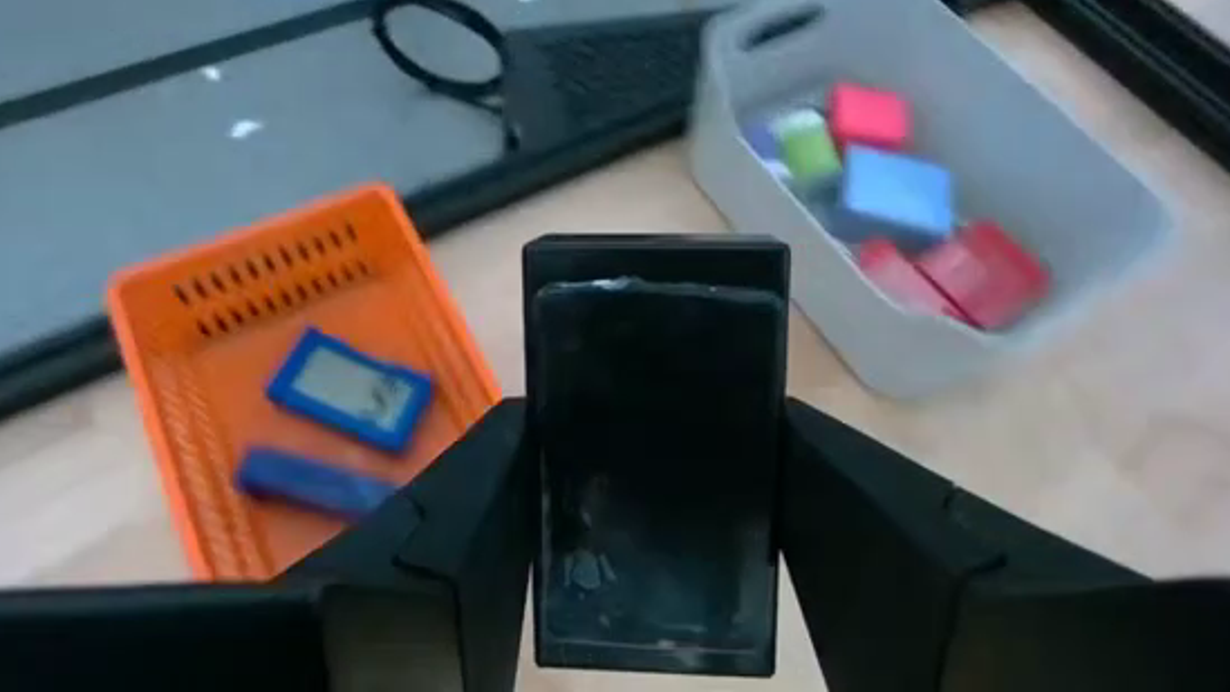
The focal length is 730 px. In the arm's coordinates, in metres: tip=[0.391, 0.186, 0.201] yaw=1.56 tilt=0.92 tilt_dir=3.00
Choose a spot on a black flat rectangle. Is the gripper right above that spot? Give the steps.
Black flat rectangle: pixel (662, 449)
Going straight down, the gripper lands at: (646, 423)
Gap right in the image ≈ -0.001 m
Gap up in the image ≈ -0.009 m
Image right, in the arm's axes = (cos(yaw), sin(yaw)) = (cos(1.56), sin(1.56)) = (0.011, 1.000)
Image up, in the arm's axes = (-sin(yaw), cos(yaw)) = (-1.000, 0.011)
Move = gap right × image right + gap up × image up = -0.001 × (0.011, 1.000) + (-0.009) × (-1.000, 0.011) = (0.009, -0.001) m
Target = tip + move = (0.391, 0.186) + (0.009, -0.001) = (0.400, 0.185) m
Distance to move = √(0.009² + (-0.001)²) = 0.009 m
Lined up (within 0.02 m)? 0.009 < 0.02, so yes
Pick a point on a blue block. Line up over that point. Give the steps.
Blue block: pixel (310, 478)
Going straight down, the gripper lands at: (646, 423)
Gap right in the image ≈ -0.084 m
Gap up in the image ≈ 0.046 m, after correcting for the viewing angle (in raw pixels, the point is below the landing spot)
Image right, in the arm's axes = (cos(yaw), sin(yaw)) = (cos(1.56), sin(1.56)) = (0.011, 1.000)
Image up, in the arm's axes = (-sin(yaw), cos(yaw)) = (-1.000, 0.011)
Move = gap right × image right + gap up × image up = -0.084 × (0.011, 1.000) + 0.046 × (-1.000, 0.011) = (-0.047, -0.083) m
Target = tip + move = (0.391, 0.186) + (-0.047, -0.083) = (0.344, 0.103) m
Distance to move = √((-0.047)² + (-0.083)²) = 0.095 m
Lined up already (within 0.02 m)? 0.095 ≥ 0.02, so no
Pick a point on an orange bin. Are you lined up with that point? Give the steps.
Orange bin: pixel (229, 375)
Going straight down, the gripper lands at: (646, 423)
Gap right in the image ≈ -0.131 m
Gap up in the image ≈ 0.097 m
Image right, in the arm's axes = (cos(yaw), sin(yaw)) = (cos(1.56), sin(1.56)) = (0.011, 1.000)
Image up, in the arm's axes = (-sin(yaw), cos(yaw)) = (-1.000, 0.011)
Move = gap right × image right + gap up × image up = -0.131 × (0.011, 1.000) + 0.097 × (-1.000, 0.011) = (-0.098, -0.130) m
Target = tip + move = (0.391, 0.186) + (-0.098, -0.130) = (0.293, 0.056) m
Distance to move = √((-0.098)² + (-0.130)²) = 0.163 m
Lined up (within 0.02 m)? 0.163 ≥ 0.02, so no
